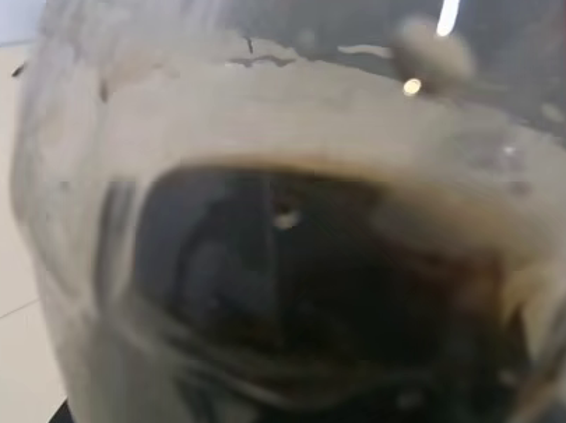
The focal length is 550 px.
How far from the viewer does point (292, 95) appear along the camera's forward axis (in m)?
0.234

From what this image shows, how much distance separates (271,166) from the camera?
0.706ft

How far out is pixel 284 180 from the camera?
8.33 inches

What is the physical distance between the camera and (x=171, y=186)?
21.4cm
